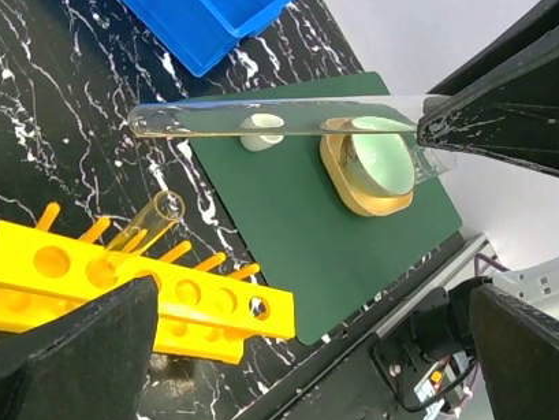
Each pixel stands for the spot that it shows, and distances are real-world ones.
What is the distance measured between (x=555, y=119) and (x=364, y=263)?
1.564 feet

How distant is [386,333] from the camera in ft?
2.083

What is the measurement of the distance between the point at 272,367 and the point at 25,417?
1.506 feet

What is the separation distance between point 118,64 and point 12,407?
532 mm

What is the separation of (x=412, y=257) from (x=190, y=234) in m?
0.350

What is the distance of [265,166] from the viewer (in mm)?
634

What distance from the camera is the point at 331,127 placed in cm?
24.6

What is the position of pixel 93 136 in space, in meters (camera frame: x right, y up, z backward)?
(-0.171, 0.068, -0.510)

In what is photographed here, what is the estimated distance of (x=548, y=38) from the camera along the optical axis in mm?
193

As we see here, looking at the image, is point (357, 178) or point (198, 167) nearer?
point (198, 167)

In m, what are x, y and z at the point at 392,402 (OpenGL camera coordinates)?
(0.131, -0.222, -0.600)

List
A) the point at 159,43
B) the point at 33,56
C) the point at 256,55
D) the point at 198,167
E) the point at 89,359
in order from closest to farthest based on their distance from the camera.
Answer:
the point at 89,359, the point at 33,56, the point at 198,167, the point at 159,43, the point at 256,55

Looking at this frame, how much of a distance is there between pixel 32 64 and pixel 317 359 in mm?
398

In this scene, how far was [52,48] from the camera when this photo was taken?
1.717ft

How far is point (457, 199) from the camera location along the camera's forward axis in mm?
915

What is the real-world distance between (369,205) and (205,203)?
230mm

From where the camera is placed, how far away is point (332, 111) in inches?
9.55

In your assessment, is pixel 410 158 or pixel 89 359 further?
pixel 410 158

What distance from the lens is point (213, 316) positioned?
398mm

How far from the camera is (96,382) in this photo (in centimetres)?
10.9

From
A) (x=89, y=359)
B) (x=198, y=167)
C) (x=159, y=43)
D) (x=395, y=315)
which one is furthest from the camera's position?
(x=395, y=315)

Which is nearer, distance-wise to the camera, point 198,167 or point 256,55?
point 198,167

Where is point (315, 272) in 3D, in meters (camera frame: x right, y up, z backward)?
(0.042, -0.072, -0.611)
